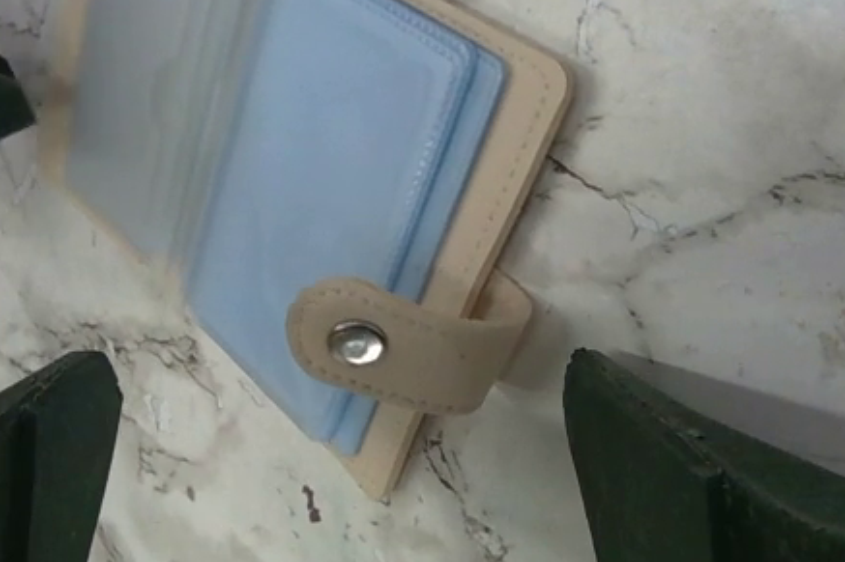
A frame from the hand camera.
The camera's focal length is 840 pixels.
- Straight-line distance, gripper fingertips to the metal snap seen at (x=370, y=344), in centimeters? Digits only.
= 1.1
